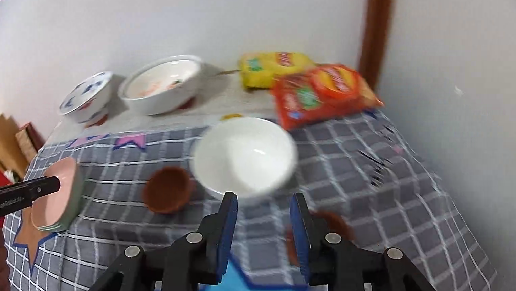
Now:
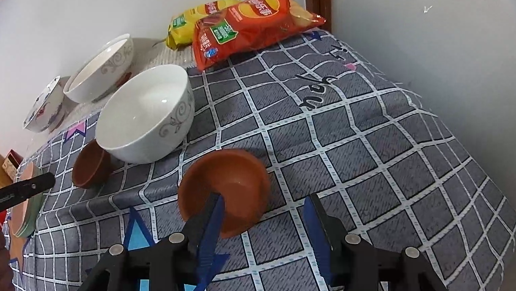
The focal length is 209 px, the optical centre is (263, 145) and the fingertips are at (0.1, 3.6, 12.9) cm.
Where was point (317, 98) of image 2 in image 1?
[379, 178]
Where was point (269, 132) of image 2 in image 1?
[349, 201]
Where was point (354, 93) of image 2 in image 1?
[400, 175]
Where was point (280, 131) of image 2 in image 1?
[355, 200]
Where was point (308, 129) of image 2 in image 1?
[370, 200]
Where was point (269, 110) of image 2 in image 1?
[344, 180]
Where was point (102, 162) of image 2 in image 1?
[189, 194]
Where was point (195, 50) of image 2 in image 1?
[276, 104]
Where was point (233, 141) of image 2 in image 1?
[323, 204]
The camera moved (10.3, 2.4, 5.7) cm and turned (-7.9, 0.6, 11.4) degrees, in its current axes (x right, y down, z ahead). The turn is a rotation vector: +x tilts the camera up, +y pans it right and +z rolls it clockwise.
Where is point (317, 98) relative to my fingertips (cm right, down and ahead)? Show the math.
Same point in image 1: (379, 178)
Lens distortion: too large to triangulate
Depth ≈ 19.7 cm
Right of the camera ≈ 5.3 cm
Down from the camera ≈ -4.6 cm
Offset = (right, down, depth) − fingertips = (5.3, -4.6, 19.7) − (0.1, 3.6, 12.9) = (5.2, -8.2, 6.8) cm
If I closed now, would that point be between the fingertips? no
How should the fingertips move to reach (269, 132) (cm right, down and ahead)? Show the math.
Same point in image 1: (349, 201)
Lens distortion: too large to triangulate
Depth ≈ 18.3 cm
Right of the camera = (x − centre x) × depth / focal length = (269 − 263) × 18.3 / 209 = 0.5 cm
Down from the camera = (y − centre y) × depth / focal length = (132 − 145) × 18.3 / 209 = -1.1 cm
Offset = (right, down, depth) − fingertips = (0.5, -1.1, 18.3) − (0.1, 3.6, 12.9) = (0.4, -4.7, 5.4) cm
If I closed now, would that point be between the fingertips? no
